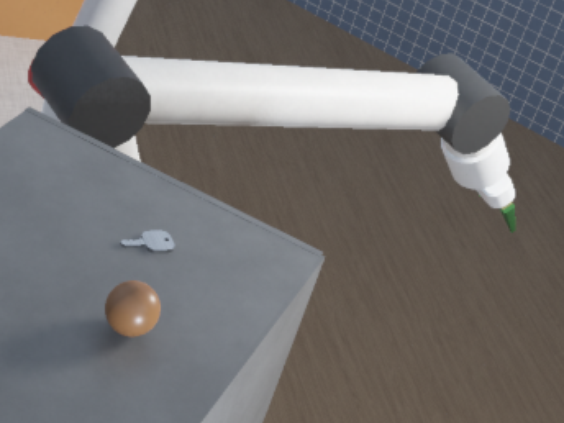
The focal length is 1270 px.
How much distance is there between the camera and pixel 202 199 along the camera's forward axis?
3.544ft

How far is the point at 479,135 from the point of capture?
1.488 meters

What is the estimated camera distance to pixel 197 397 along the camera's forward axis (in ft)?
2.916

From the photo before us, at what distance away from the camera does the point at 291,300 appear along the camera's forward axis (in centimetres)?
100.4

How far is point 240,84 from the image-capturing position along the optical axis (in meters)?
1.267

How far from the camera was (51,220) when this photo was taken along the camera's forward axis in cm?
100.0

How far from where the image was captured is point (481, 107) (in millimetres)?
1455

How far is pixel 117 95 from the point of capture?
1158 mm

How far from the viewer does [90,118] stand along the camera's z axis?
115.9cm
